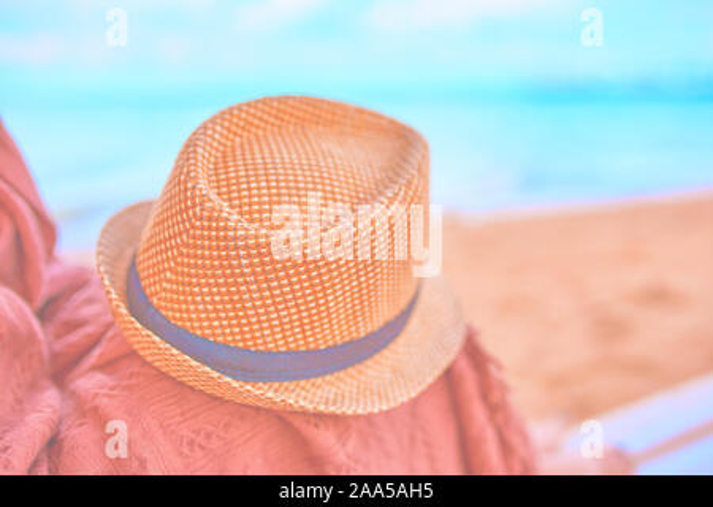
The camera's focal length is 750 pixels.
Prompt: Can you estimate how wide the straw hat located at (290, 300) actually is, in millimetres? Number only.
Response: 244

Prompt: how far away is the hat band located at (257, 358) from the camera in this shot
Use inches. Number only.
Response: 20.0

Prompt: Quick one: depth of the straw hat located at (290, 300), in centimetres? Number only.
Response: 49.9

